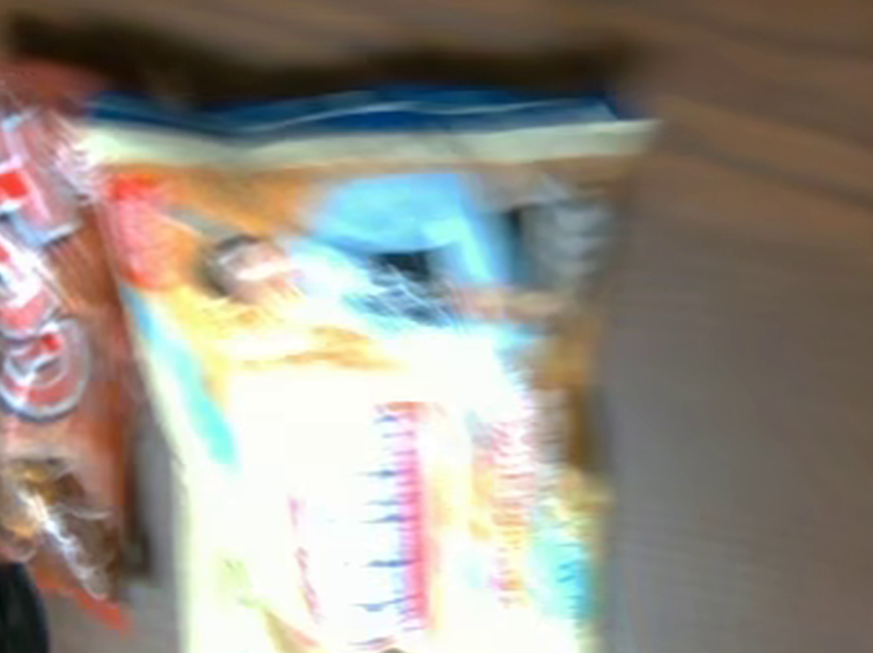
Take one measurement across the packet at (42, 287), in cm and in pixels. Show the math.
True size: about 16.5 cm
Opposite edges: (14, 64), (83, 604)
Size in pixels = sqrt((83 - 14)^2 + (604 - 64)^2) = 544 px
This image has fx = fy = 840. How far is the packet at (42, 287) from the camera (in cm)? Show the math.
Distance = focal length * true size / size in pixels = 840 * 16.5 / 544 = 25.5 cm
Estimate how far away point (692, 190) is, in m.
0.223
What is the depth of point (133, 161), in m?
0.207
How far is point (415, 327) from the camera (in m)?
0.203
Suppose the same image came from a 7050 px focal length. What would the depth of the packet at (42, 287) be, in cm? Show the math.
Distance = focal length * true size / size in pixels = 7050 * 16.5 / 544 = 213.8 cm
